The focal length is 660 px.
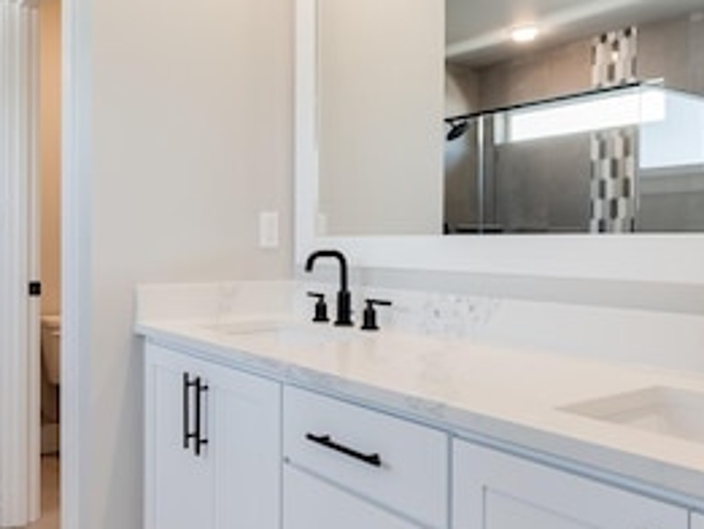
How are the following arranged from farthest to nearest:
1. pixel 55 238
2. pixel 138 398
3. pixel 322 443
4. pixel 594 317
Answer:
pixel 55 238, pixel 138 398, pixel 594 317, pixel 322 443

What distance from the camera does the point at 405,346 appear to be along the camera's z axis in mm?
1618

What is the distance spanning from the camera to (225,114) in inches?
76.0

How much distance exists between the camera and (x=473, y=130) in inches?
68.7

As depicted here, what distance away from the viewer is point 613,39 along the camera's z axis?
147cm

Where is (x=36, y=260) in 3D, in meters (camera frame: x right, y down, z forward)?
(-1.21, -0.02, 2.30)

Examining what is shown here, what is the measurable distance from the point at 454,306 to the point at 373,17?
90 centimetres

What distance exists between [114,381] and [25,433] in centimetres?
90

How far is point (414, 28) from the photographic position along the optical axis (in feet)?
6.26

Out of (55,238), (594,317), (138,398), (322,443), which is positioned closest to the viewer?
(322,443)

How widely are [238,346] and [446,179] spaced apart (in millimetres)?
737

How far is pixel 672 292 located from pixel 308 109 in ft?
3.65

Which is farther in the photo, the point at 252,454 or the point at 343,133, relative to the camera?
the point at 343,133

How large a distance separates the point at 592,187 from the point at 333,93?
85 centimetres

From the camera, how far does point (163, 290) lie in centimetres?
178

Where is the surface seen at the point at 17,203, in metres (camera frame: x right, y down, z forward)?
(-1.27, -0.23, 2.27)

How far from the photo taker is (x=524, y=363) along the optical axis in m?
1.45

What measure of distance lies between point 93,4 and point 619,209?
4.49 feet

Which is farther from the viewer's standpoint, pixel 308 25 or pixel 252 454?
pixel 308 25

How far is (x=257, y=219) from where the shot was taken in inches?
79.8

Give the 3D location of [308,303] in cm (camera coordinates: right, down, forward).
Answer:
(-16, 12, 208)

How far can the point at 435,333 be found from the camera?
176 cm

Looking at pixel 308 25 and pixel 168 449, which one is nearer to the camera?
pixel 168 449
